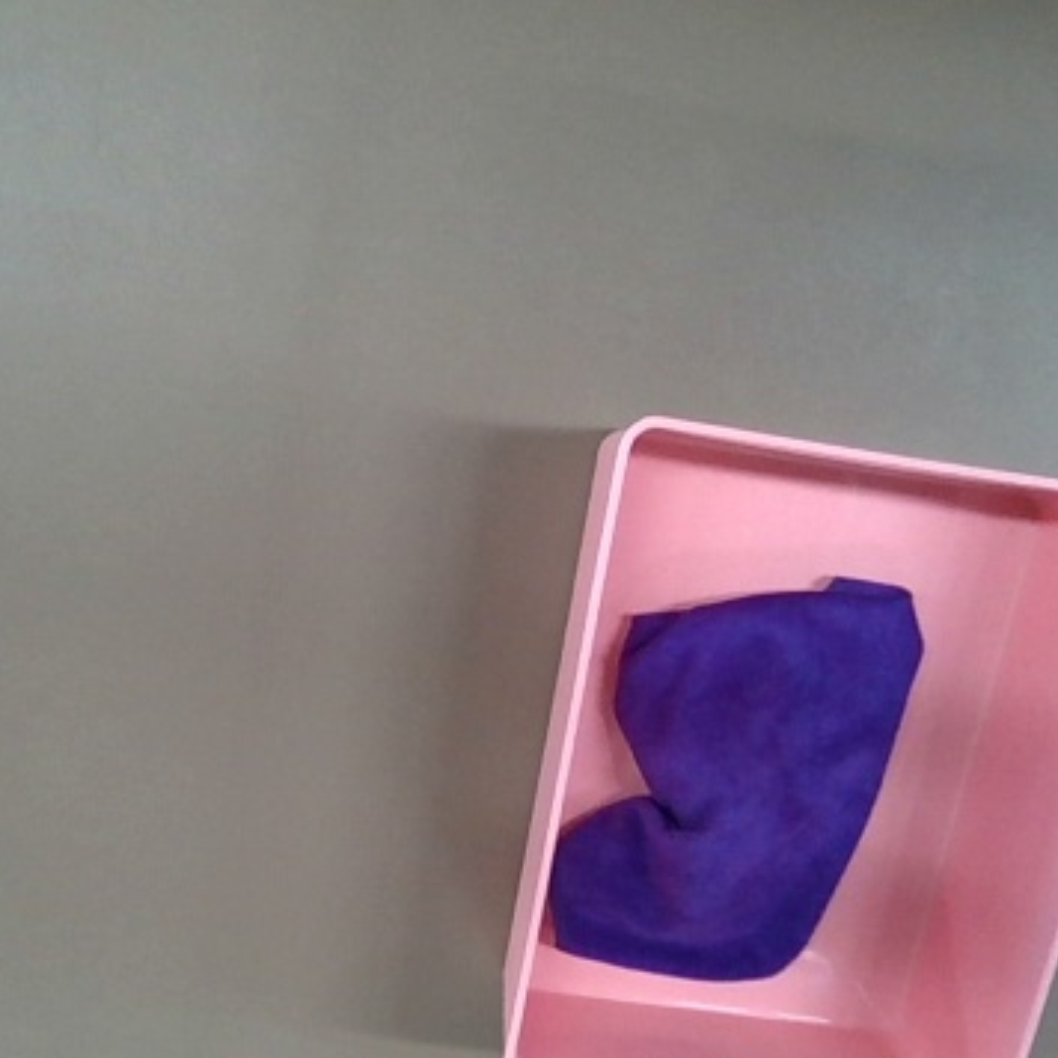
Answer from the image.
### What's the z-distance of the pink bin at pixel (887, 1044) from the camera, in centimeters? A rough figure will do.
63 cm

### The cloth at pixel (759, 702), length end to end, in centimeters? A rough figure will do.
21 cm

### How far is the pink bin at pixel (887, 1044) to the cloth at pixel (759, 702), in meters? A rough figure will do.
0.22 m

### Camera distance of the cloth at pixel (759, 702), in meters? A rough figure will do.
0.56 m

